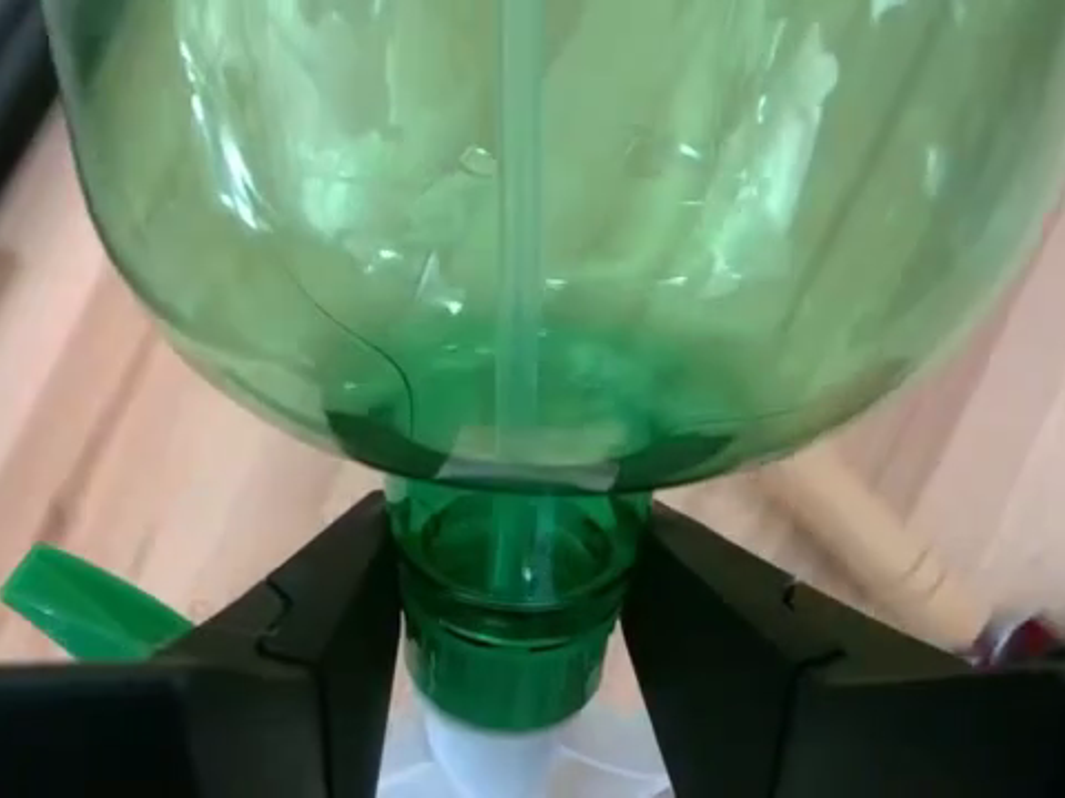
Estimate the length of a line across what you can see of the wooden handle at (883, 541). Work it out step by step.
Actual size ≈ 1.7 cm
Edges: (850, 574), (901, 524)
Size in pixels = sqrt((901 - 850)^2 + (574 - 524)^2) = 71 px
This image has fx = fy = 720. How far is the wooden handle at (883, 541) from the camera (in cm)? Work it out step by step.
Depth = focal length * actual size / size in pixels = 720 * 1.7 / 71 = 17.2 cm
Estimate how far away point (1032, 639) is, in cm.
17.8
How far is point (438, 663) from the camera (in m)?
0.092
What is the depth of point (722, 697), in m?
0.071
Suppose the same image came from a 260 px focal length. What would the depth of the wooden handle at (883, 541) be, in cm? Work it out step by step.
Depth = focal length * actual size / size in pixels = 260 * 1.7 / 71 = 6.2 cm
